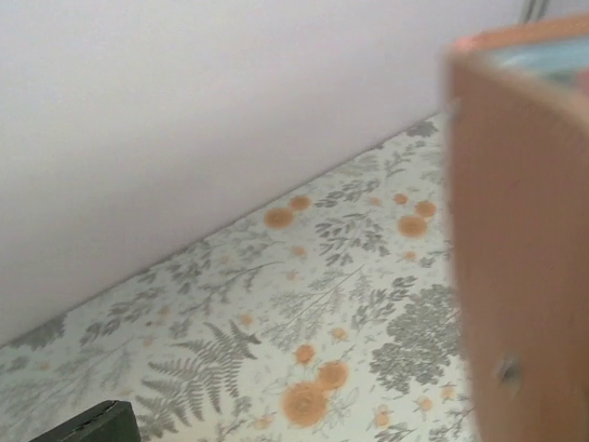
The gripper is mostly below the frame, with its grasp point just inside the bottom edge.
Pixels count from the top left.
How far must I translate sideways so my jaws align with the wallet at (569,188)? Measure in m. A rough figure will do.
right 0.04
